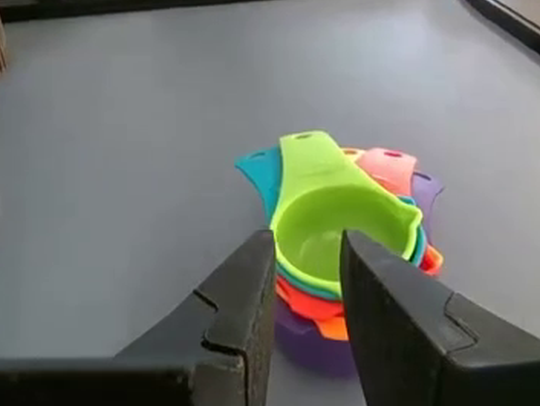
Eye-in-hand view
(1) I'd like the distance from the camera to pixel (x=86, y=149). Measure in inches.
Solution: The depth is 15.1 in.
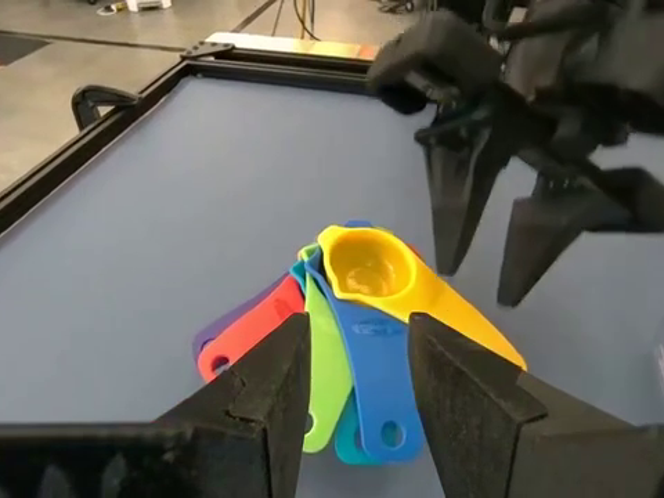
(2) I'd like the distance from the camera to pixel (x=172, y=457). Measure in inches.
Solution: The depth is 1.4 in.
